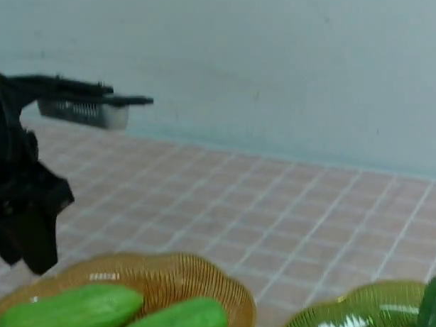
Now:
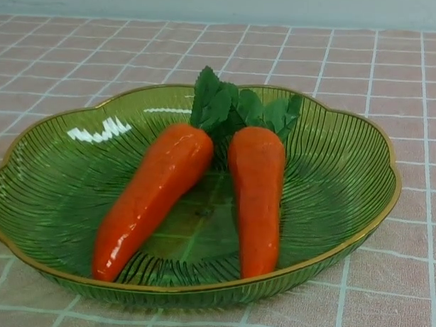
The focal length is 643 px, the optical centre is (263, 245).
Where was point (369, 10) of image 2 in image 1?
out of view
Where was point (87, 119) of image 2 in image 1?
[333, 313]
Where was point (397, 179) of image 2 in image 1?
out of view
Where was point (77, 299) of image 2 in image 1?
out of view
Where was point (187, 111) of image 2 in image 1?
[416, 310]
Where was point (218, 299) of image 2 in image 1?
out of view
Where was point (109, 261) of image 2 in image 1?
out of view
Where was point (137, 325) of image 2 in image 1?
out of view
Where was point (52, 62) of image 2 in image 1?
[296, 217]
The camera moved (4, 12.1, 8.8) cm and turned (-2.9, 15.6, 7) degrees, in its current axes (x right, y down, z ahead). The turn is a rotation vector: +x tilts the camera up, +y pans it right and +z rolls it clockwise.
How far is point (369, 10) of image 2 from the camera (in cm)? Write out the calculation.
In image 1: out of view, so can't triangulate
Depth by eye ≈ 72.4 cm
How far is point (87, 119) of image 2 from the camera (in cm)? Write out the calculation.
In image 1: (333, 313)
Lens distortion: small
Corrected for the turn = (333, 313) rotated by (2.9, -15.6, -7) degrees = (163, 282)
Disparity in y = 282 - 119 = 163 px
Pixels from centre = 282 - 245 = 37 px
Depth = (focal length × move down - pixels from centre × move ahead) / disparity = (643 × 12.1 - 37 × 8.8) / 163 = (7780.3 - 325.6) / 163 = 7454.7 / 163 = 45.7 cm
